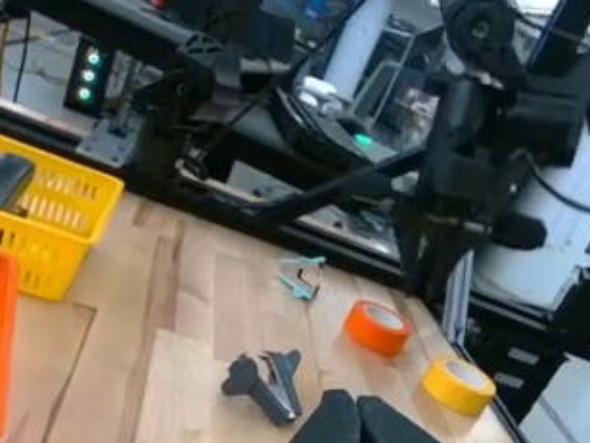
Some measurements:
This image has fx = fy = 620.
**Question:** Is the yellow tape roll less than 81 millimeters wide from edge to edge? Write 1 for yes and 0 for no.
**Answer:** 1

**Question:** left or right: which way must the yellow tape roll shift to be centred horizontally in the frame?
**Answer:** left

